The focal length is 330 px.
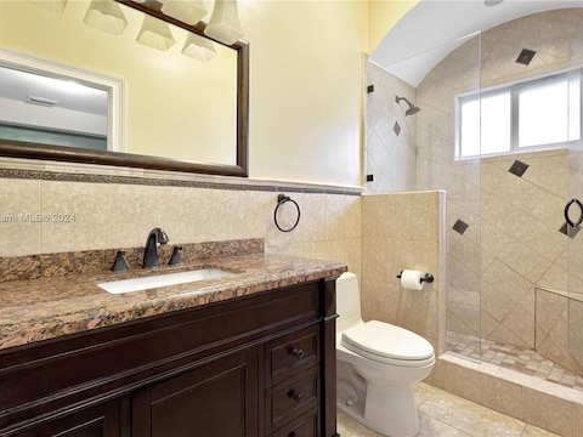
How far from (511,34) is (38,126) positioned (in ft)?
10.7

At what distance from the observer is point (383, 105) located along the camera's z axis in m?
2.58

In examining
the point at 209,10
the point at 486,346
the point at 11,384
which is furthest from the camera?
the point at 486,346

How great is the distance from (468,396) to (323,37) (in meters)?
2.49

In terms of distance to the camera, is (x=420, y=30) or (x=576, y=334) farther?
(x=420, y=30)

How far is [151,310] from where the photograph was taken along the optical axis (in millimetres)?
845

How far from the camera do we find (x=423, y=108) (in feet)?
8.23

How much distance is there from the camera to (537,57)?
2.50m

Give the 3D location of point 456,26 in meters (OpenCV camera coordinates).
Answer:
(1.28, -1.49, 2.47)

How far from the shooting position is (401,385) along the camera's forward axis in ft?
5.34

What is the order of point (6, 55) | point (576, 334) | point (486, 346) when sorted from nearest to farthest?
point (6, 55), point (576, 334), point (486, 346)

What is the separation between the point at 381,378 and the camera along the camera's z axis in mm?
1614

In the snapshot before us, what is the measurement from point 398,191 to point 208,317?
1.94m

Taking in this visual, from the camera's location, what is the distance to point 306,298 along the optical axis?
1.29 meters

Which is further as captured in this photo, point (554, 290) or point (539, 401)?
point (554, 290)

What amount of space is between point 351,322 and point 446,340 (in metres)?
0.71

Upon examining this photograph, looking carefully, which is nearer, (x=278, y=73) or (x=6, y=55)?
(x=6, y=55)

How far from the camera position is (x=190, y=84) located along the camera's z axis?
1.58m

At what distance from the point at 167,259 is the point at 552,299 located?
265 cm

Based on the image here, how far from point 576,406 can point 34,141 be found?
2.67 meters

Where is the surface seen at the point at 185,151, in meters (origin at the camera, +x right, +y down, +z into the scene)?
(-0.49, -0.31, 1.55)

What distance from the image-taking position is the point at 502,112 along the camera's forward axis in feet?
8.46

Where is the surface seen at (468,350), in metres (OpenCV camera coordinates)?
(1.19, 0.88, 2.14)
